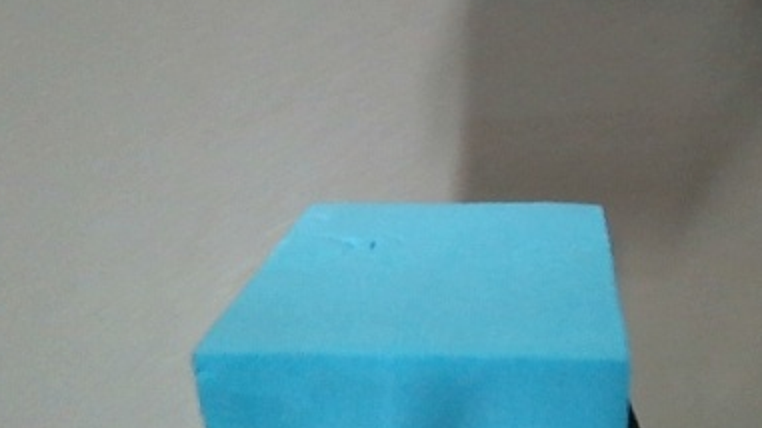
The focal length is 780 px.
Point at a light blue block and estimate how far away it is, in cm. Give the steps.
Pixel: (413, 383)
Opposite edges: (203, 406), (627, 406)
Size in the image = 627 - 203 = 424 px
True size: about 5.8 cm
Depth = focal length * true size / size in the image = 780 * 5.8 / 424 = 10.7 cm
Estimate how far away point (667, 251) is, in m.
0.217
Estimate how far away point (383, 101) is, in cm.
21.4
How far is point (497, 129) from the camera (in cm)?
21.2
